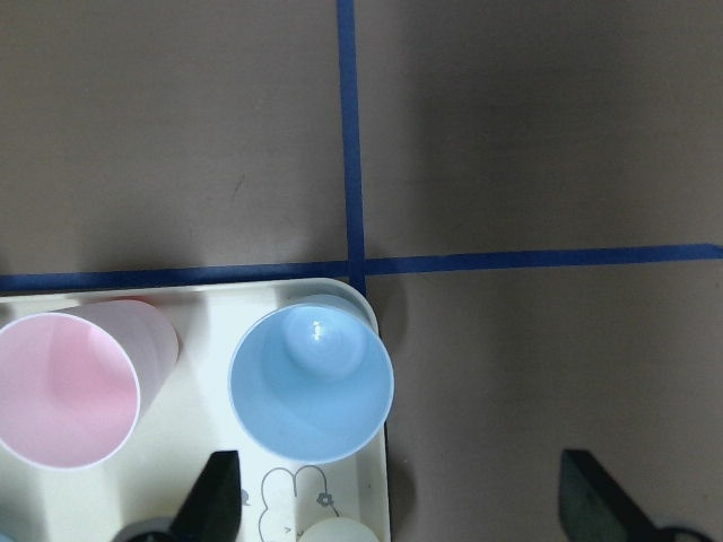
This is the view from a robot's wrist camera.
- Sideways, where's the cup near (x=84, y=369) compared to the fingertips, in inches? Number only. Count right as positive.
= -6.9
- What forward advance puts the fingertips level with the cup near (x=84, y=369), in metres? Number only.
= 0.140
